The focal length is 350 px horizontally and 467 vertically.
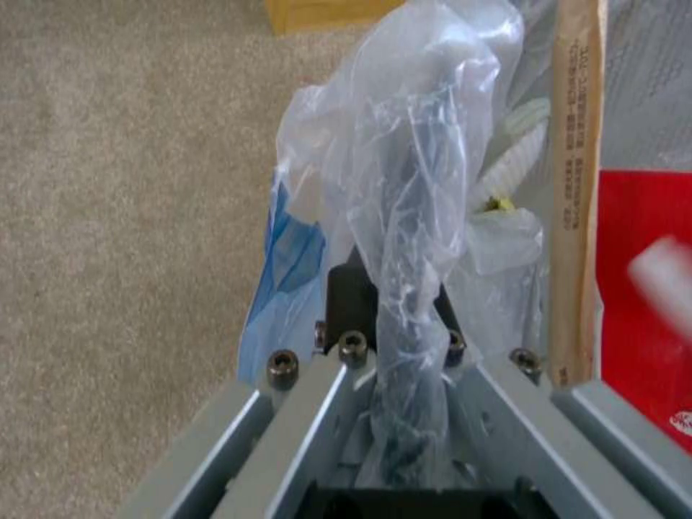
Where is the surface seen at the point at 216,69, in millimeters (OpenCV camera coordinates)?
(-192, -209, 515)

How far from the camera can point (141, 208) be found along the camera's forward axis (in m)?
0.42

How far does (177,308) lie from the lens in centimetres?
39.7

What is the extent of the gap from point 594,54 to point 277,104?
0.48 metres

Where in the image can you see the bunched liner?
(404, 180)

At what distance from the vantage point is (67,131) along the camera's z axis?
42.9 cm

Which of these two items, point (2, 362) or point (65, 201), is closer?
point (2, 362)

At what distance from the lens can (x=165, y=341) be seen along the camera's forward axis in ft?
1.26

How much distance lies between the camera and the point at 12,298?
35.8 cm

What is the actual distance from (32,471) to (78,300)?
125 mm

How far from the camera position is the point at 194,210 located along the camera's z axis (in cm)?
43.9

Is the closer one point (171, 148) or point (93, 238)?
point (93, 238)

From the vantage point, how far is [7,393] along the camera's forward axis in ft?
1.09

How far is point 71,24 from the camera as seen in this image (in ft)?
1.57

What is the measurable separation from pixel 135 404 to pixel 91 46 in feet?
1.23

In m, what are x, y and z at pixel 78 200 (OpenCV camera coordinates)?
(-0.313, -0.051, 0.406)

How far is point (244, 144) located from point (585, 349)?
448 mm

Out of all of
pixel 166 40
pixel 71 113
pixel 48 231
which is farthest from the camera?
pixel 166 40
